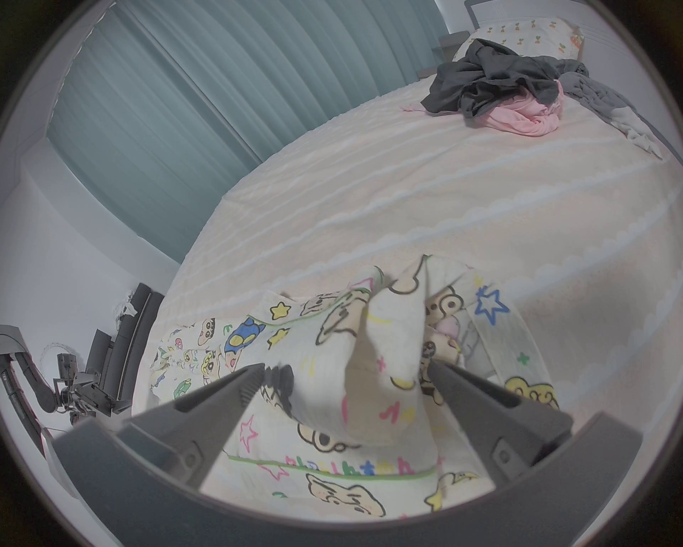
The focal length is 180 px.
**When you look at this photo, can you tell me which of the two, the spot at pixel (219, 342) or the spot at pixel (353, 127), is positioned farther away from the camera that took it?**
Farther: the spot at pixel (353, 127)

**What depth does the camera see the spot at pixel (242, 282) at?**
Depth: 11.1 in.

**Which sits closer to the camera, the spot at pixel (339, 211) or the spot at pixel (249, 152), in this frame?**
The spot at pixel (339, 211) is closer.

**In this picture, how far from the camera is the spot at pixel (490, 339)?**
Roughly 3.7 in from the viewpoint.

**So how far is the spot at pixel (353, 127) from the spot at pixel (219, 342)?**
Somewhere around 26.0 in.

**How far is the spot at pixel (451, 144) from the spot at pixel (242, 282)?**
Around 15.8 in.

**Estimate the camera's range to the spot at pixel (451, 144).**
About 8.6 in.

